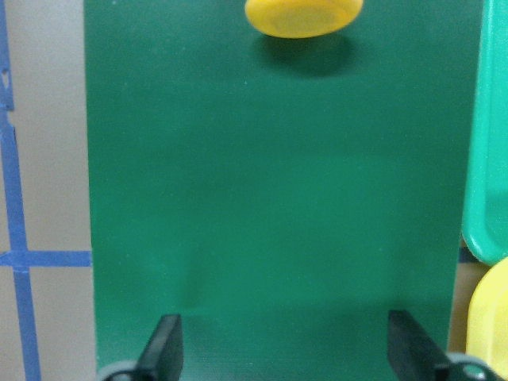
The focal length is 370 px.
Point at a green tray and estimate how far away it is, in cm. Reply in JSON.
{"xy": [486, 208], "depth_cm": 21.5}
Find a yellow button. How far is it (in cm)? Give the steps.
Pixel: (286, 19)
Edge pixels: (248, 19), (353, 19)
Size in pixels = 353 − 248 = 105 px
Actual size ≈ 3.6 cm
Depth = focal length × actual size / size in pixels = 370 × 3.6 / 105 = 12.7 cm
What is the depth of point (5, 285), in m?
0.23
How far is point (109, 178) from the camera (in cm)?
14.4
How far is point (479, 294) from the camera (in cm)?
19.6
